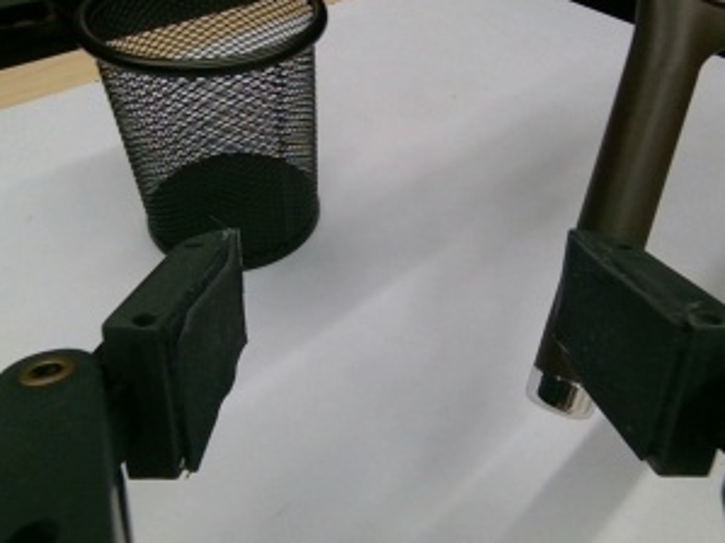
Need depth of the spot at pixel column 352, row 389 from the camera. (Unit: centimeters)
20.0 cm

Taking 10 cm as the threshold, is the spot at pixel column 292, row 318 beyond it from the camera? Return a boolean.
True

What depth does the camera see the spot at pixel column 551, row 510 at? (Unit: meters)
0.173 m

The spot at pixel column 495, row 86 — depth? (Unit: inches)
14.3 in

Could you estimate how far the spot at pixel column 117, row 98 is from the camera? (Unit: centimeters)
18.6 cm

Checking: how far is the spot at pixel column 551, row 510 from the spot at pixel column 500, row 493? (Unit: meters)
0.017 m

